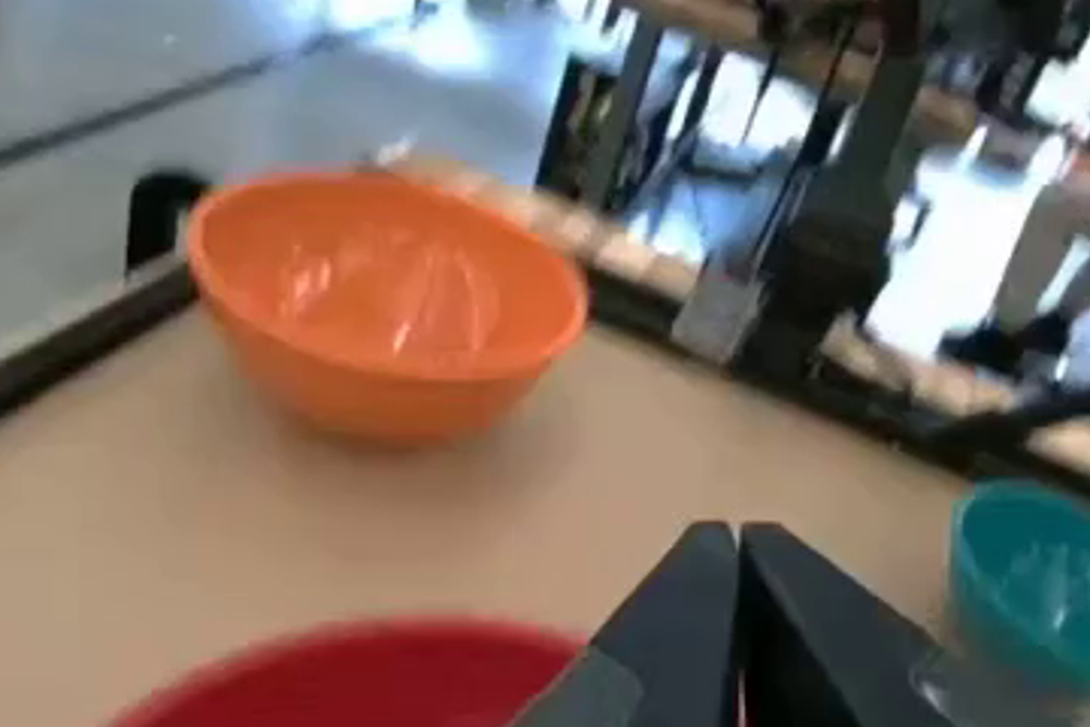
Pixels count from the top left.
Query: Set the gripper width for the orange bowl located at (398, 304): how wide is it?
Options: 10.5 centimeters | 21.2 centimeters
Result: 21.2 centimeters
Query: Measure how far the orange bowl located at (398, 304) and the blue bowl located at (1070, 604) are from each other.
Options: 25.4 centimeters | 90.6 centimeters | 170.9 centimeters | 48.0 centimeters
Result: 48.0 centimeters
